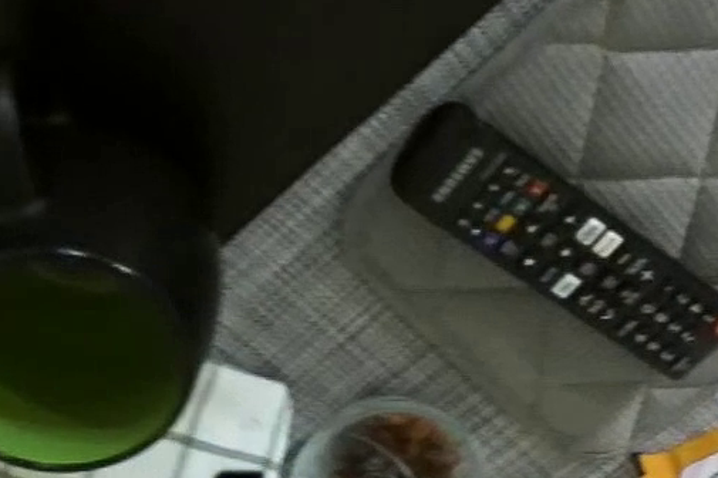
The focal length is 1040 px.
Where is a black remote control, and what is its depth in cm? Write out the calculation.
Pixel: (469, 178)
Edges: (536, 287), (596, 204)
Apparent size = √((596 - 536)² + (287 - 204)²) = 102 px
Real size ≈ 4.0 cm
Distance from the camera = focal length × real size / apparent size = 1040 × 4.0 / 102 = 40.8 cm
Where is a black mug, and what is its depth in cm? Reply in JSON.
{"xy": [71, 252], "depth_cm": 30.6}
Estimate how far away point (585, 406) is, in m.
0.492
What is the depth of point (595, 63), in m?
0.391
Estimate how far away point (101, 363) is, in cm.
33.1
